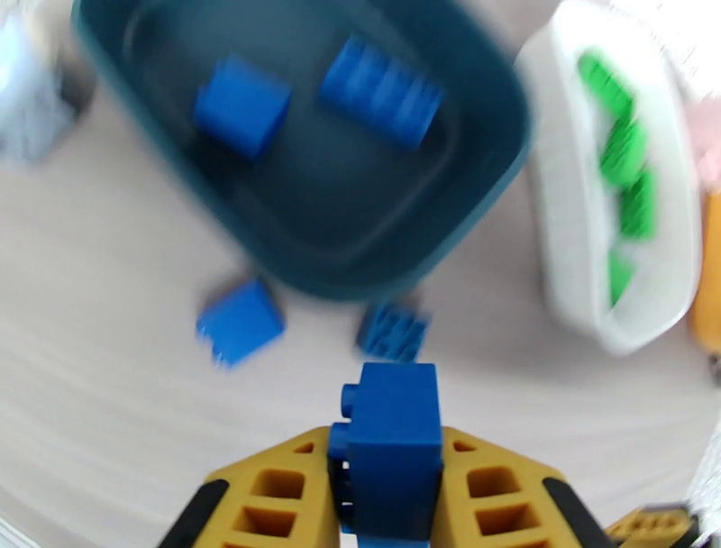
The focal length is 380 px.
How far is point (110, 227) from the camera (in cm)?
17.2
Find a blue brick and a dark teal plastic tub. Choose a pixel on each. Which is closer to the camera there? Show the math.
Blue brick: pixel (241, 322), depth ≈ 18.2 cm
Dark teal plastic tub: pixel (343, 214), depth ≈ 21.0 cm
Compare the depths: 18.2 < 21.0
Closer to the camera: blue brick
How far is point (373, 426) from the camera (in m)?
0.072
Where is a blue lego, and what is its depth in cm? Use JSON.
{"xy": [369, 84], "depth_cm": 18.8}
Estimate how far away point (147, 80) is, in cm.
16.9
